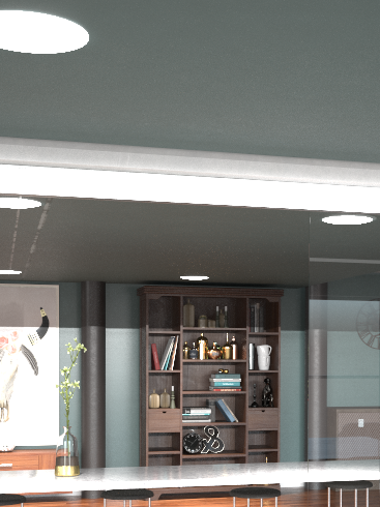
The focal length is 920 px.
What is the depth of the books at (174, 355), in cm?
870.7
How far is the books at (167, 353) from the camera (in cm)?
869.6
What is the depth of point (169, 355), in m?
8.653
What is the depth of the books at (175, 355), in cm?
870.7
